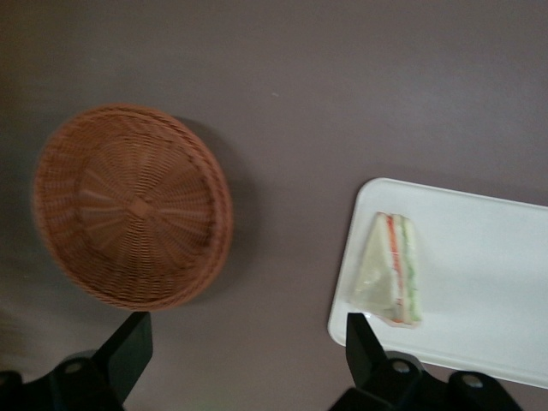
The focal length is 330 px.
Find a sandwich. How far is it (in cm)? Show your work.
Position in the image: (390, 271)
Opposite edges: (385, 214), (385, 321)
Span in the image = 321 - 214 = 107 px
Real span ≈ 16.2 cm
Distance = focal length * real span / span in the image = 330 * 16.2 / 107 = 50.0 cm
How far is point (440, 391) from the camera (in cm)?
9.8
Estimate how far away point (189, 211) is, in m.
0.49
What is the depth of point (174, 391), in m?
0.58
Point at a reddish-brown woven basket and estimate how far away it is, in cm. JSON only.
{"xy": [133, 206], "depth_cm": 50.0}
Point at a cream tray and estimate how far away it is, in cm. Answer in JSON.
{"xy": [487, 291], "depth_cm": 47.5}
